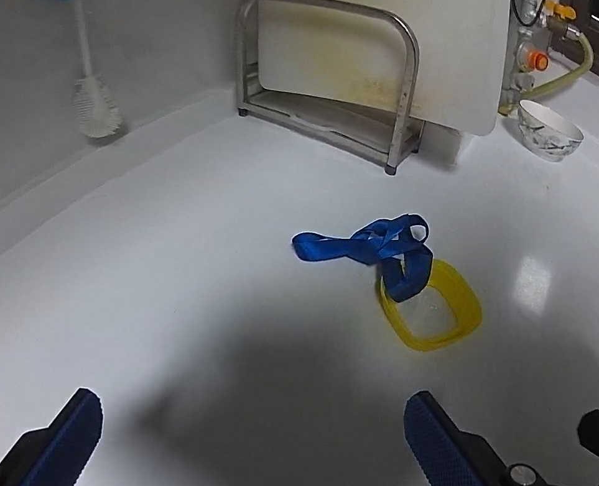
1. Would you say the spot at 22,454 sits under 3 cm away from the camera?
No.
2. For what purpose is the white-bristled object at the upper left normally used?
Scrubbing or cleaning.
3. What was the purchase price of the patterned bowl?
The photo cannot show its price.
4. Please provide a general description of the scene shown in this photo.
A robotic gripper is positioned above a glossy white surface on which a blue ribbon-like strap rests partly over a yellow-rimmed container. Behind them stand a metal rack with a pale board, a patterned bowl and some fittings with a hose. A white brush hangs against the wall on the left.
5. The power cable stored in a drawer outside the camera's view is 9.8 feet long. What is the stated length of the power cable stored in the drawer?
The power cable is stated to be 9.8 feet long.
6. Estimate the real-world distance between the counter located at 191,256 and the spot at 455,40. Use a full sentence.
The distance from the counter located at 191,256 to the spot at 455,40 is 30.2 cm.
